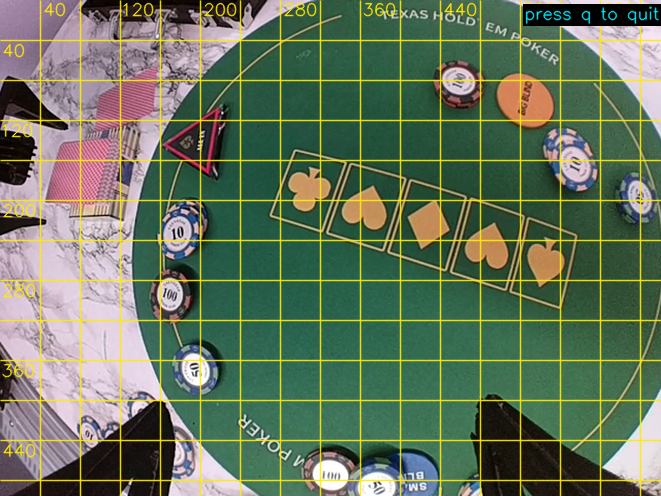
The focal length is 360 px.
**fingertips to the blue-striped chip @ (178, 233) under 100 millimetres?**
no

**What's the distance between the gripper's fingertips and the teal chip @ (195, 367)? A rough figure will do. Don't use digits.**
one hundred ninety millimetres

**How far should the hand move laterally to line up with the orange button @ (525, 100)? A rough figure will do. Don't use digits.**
one hundred fifty-nine millimetres to the right

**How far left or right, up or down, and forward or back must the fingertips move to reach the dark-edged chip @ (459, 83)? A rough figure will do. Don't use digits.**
one hundred four millimetres to the right / ninety-four millimetres up / two hundred seven millimetres forward

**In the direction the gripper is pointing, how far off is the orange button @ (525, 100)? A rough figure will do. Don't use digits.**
one hundred ninety-seven millimetres

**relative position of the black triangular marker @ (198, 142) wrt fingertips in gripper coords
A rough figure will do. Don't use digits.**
one hundred three millimetres to the left / forty-four millimetres up / two hundred twenty-five millimetres forward

